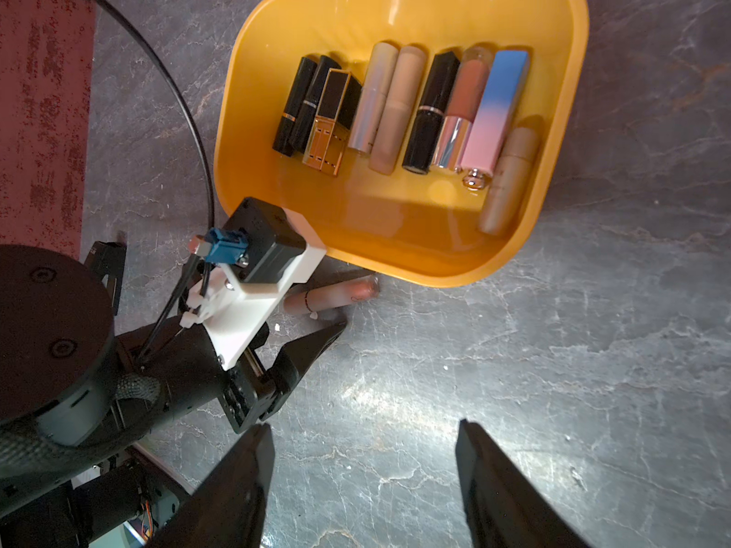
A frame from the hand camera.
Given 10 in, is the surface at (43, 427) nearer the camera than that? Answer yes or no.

yes

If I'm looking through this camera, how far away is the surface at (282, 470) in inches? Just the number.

12.3

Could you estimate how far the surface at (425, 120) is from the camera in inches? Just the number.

8.6

